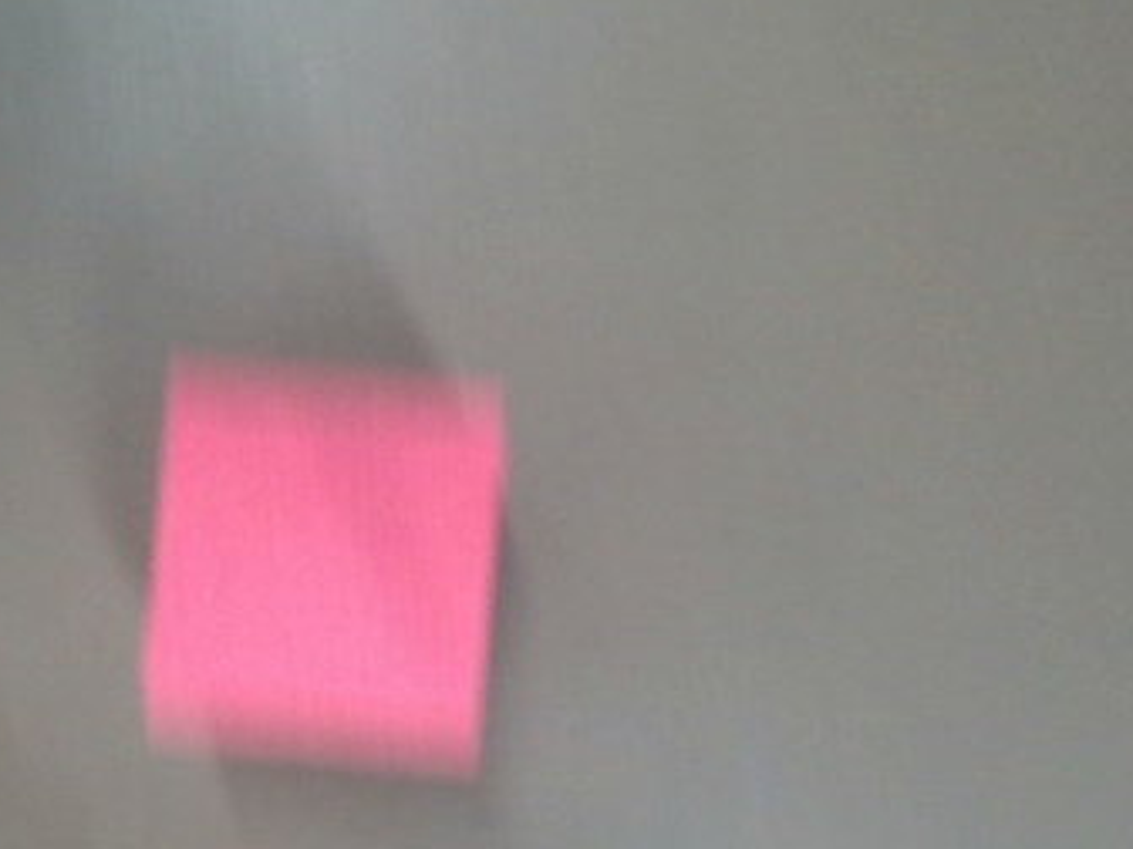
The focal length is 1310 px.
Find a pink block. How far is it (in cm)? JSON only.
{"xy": [328, 500], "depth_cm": 23.2}
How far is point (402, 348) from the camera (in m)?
0.29
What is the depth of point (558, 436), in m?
0.29
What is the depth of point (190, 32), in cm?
29.1
